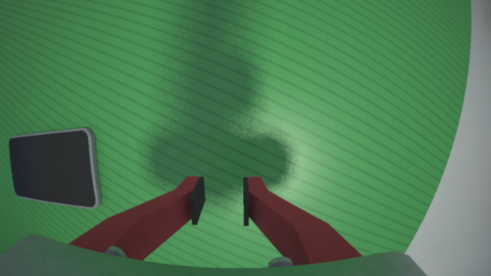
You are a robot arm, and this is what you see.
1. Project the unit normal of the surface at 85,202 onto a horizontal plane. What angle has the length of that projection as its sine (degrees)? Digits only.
0
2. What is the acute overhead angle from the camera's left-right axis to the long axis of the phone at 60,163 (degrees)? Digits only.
3
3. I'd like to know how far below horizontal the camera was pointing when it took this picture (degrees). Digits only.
87
